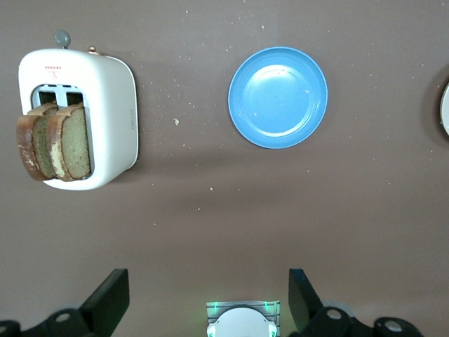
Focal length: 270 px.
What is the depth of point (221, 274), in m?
0.69
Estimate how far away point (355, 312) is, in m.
0.72
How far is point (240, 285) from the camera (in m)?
0.70
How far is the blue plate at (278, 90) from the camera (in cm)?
51.6
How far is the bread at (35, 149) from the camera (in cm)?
38.2
